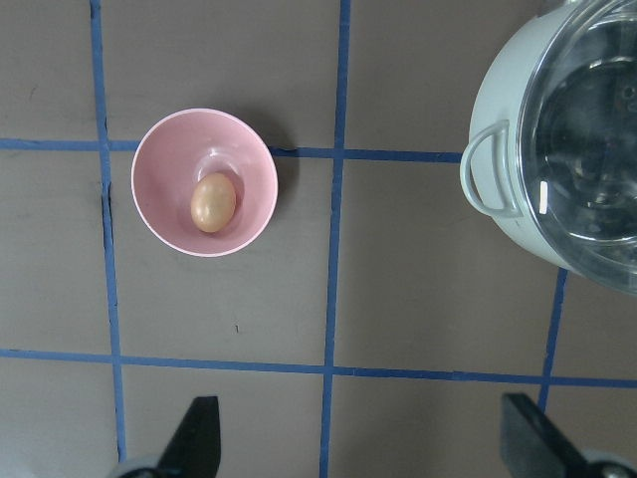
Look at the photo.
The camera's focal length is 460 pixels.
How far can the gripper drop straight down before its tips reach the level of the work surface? 0.325 metres.
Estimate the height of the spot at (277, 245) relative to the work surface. 0.000 metres.
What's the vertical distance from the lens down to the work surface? 0.469 metres.
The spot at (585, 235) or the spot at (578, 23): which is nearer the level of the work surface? The spot at (585, 235).
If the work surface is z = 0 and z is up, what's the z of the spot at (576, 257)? 0.123 metres.
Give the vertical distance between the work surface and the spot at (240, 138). 0.023 metres.
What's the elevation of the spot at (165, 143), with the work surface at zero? 0.038 metres.
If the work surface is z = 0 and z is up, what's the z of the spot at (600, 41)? 0.051 metres.
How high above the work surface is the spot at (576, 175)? 0.039 metres.
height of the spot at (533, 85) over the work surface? 0.125 metres.
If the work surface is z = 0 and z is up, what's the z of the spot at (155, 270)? 0.000 metres.
